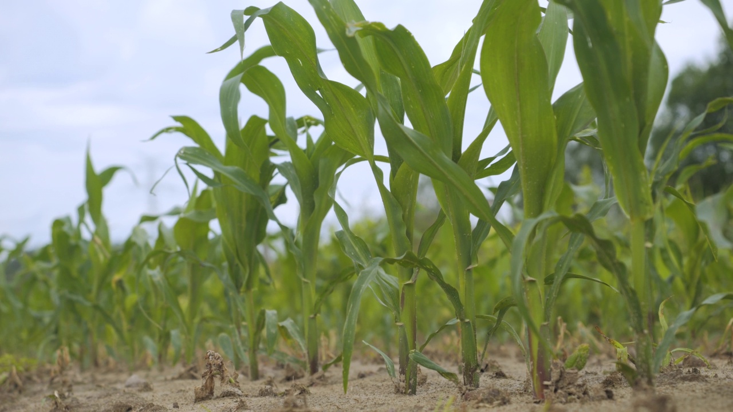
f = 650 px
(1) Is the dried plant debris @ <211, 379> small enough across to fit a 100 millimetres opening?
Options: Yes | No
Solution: Yes
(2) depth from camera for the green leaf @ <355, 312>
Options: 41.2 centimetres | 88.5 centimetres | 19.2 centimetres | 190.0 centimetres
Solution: 88.5 centimetres
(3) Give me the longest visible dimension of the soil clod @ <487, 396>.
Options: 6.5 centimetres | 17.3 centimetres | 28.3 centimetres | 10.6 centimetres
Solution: 6.5 centimetres
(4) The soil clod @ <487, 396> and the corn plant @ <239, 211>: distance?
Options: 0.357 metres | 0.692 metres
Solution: 0.692 metres
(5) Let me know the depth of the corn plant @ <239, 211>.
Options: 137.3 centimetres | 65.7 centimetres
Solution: 137.3 centimetres
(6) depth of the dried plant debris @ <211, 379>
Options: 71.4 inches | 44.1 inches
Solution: 44.1 inches
